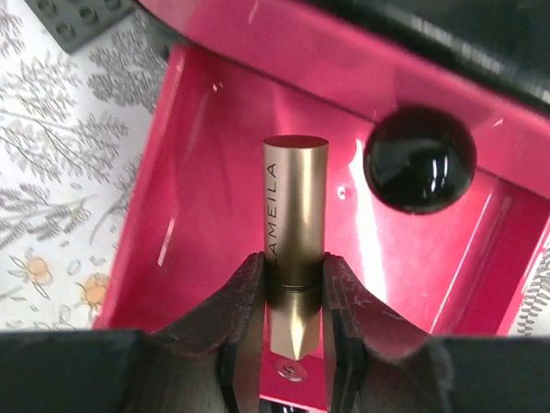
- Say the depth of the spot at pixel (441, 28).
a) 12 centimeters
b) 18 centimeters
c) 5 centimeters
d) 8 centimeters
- d
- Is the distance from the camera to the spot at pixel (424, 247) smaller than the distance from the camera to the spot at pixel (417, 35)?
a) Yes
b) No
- b
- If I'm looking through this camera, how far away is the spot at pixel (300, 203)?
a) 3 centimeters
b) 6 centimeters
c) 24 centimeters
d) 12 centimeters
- d
